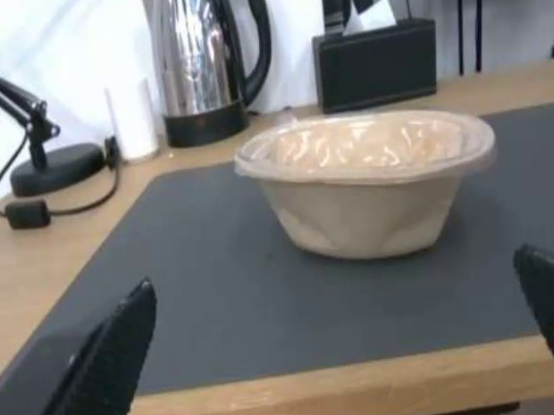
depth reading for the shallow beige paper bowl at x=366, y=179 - 26.0 cm.
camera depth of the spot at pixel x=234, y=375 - 24.4 cm.
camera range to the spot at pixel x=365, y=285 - 30.0 cm.
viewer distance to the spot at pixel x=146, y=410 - 22.9 cm.
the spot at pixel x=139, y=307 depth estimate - 10.5 cm.
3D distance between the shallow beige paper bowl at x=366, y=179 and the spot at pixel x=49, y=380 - 20.8 cm.
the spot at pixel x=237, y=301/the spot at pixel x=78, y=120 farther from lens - The spot at pixel x=78, y=120.
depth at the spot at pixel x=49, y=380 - 7.8 cm.
